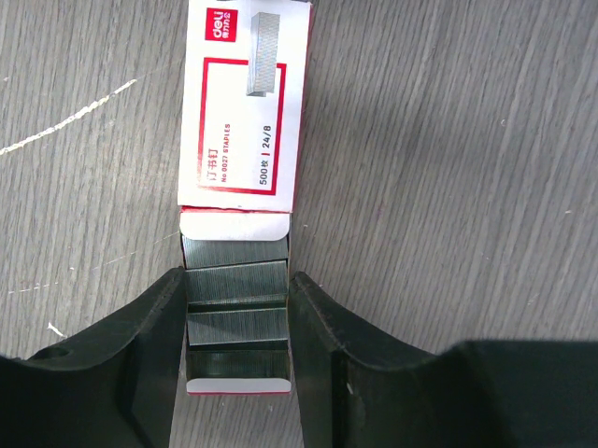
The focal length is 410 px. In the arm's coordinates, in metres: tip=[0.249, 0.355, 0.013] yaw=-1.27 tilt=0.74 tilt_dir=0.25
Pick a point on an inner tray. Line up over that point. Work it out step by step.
Inner tray: at (237, 385)
Spot straight below the gripper: (235, 277)
Gap right in the image ≈ 0.000 m
Gap up in the image ≈ -0.039 m
Image right, in the arm's axes = (cos(yaw), sin(yaw)) = (cos(-1.27), sin(-1.27)) = (0.296, -0.955)
Image up, in the arm's axes = (-sin(yaw), cos(yaw)) = (0.955, 0.296)
Move = gap right × image right + gap up × image up = 0.000 × (0.296, -0.955) + (-0.039) × (0.955, 0.296) = (-0.037, -0.012) m
New position = tip + move = (0.249, 0.355) + (-0.037, -0.012) = (0.212, 0.343) m
Length of the move = √((-0.037)² + (-0.012)²) = 0.039 m
Already lined up (within 0.02 m)? 0.039 ≥ 0.02, so no
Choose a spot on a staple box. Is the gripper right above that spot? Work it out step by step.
Staple box: at (245, 104)
Spot straight below the gripper: (235, 277)
Gap right in the image ≈ 0.003 m
Gap up in the image ≈ 0.060 m
Image right, in the arm's axes = (cos(yaw), sin(yaw)) = (cos(-1.27), sin(-1.27)) = (0.296, -0.955)
Image up, in the arm's axes = (-sin(yaw), cos(yaw)) = (0.955, 0.296)
Move = gap right × image right + gap up × image up = 0.003 × (0.296, -0.955) + 0.060 × (0.955, 0.296) = (0.058, 0.015) m
New position = tip + move = (0.249, 0.355) + (0.058, 0.015) = (0.307, 0.370) m
Length of the move = √(0.058² + 0.015²) = 0.060 m
Lined up (within 0.02 m)? 0.060 ≥ 0.02, so no
